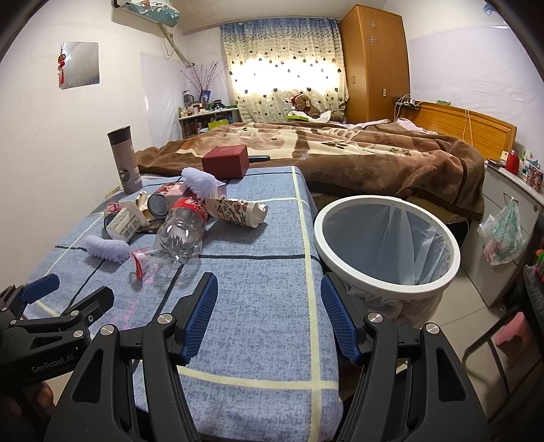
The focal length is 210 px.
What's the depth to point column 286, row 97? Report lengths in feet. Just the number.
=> 7.9
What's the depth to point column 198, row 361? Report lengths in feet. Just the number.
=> 0.5
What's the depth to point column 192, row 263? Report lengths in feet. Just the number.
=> 0.9
